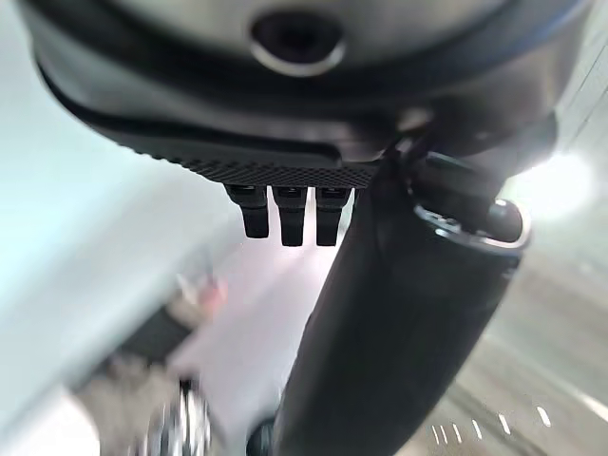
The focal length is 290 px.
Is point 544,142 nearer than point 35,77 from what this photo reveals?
Yes

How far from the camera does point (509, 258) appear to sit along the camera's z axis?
61 mm

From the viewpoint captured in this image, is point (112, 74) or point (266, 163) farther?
point (266, 163)

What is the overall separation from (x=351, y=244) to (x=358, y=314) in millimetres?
18

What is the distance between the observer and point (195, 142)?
6.4 centimetres

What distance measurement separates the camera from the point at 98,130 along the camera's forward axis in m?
0.06

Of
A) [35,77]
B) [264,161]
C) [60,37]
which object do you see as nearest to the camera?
[60,37]

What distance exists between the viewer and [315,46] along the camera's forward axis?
0.146ft

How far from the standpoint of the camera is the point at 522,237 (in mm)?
64

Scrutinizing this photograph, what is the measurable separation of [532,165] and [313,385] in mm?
83

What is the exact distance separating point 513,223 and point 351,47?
0.05 m

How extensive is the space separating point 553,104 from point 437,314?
4.9 centimetres

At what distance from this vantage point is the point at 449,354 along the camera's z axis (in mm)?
74

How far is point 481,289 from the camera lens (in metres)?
0.06

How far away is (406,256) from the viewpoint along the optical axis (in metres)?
0.07

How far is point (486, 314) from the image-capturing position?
0.07 meters

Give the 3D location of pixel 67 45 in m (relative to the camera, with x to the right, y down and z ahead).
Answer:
(-0.039, -0.031, 0.045)

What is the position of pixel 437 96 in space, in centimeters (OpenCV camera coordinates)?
(2.1, -2.5, 5.1)

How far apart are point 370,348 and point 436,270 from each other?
0.093 ft

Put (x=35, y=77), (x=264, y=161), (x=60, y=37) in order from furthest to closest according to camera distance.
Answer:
(x=35, y=77) > (x=264, y=161) > (x=60, y=37)

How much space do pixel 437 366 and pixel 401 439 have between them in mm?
31

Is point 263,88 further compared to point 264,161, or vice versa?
point 264,161

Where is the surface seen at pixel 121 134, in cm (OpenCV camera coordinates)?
(-4.2, -2.3, 6.2)
